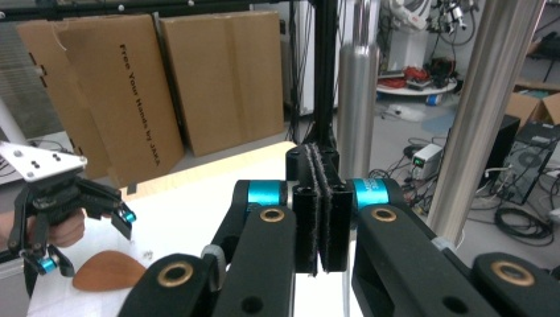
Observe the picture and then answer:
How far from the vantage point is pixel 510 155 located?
1.420 metres

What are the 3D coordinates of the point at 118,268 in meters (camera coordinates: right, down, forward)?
(-0.264, 0.181, 0.465)

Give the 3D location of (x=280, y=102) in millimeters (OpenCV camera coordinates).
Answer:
(5, -428, 2207)

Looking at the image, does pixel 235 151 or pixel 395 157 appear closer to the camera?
pixel 395 157

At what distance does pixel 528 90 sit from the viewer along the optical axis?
2.166 metres

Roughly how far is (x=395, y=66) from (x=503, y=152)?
1.730m

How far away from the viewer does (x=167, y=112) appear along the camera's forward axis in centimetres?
180.9

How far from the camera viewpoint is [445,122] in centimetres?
236.2

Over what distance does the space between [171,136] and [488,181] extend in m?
1.863

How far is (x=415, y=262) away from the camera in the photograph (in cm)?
5.5

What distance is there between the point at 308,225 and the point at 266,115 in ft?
6.999

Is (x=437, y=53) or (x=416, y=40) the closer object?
(x=416, y=40)

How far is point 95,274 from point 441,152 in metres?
1.769

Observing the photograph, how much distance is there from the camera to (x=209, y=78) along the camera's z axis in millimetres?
1836

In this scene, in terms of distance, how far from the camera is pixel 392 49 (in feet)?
9.619

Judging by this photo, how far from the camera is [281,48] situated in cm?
212.4

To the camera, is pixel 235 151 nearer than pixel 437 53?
Yes
